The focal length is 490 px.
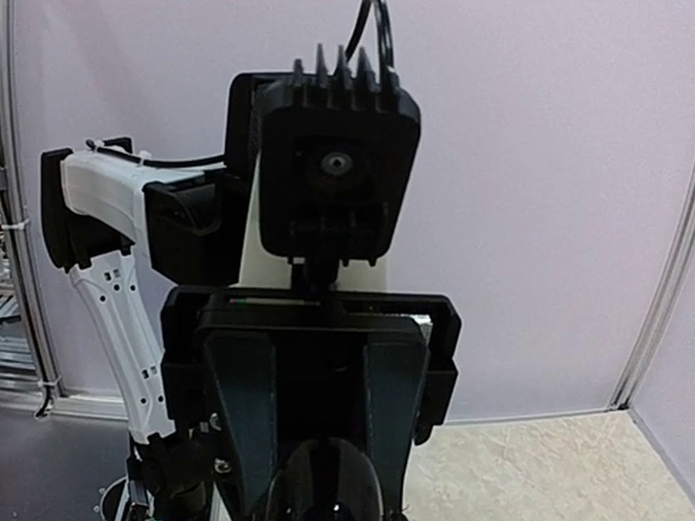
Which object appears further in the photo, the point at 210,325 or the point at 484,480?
the point at 484,480

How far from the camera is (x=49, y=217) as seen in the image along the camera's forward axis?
0.402 meters

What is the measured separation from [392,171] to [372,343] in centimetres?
5.3

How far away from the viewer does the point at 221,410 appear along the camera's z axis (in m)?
0.119

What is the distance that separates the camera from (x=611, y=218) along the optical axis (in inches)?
26.47

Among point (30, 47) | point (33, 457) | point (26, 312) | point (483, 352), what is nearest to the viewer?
point (30, 47)

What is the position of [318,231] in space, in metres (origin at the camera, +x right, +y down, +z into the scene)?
(-0.007, -0.007, 0.121)

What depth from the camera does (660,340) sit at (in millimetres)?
751

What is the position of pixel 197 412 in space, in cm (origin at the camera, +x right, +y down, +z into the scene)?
(-5.1, 5.1, 15.4)

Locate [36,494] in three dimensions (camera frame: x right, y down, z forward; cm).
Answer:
(-39.9, 30.0, 48.4)

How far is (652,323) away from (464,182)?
0.468 m

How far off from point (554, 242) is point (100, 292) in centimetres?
60.2

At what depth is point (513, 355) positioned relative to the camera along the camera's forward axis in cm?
75.1

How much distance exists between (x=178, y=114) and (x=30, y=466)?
0.513 metres

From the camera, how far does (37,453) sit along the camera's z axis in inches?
21.54

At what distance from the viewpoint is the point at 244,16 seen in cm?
50.6

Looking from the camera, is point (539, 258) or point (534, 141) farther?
point (539, 258)

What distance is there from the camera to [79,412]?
2.094ft

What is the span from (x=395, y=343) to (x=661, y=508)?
0.708 meters

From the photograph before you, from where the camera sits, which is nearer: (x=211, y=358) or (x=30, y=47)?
(x=211, y=358)

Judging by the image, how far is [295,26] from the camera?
51.9 cm

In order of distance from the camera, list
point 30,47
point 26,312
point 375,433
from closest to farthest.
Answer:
point 375,433 → point 30,47 → point 26,312

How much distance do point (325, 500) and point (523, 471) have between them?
674 mm
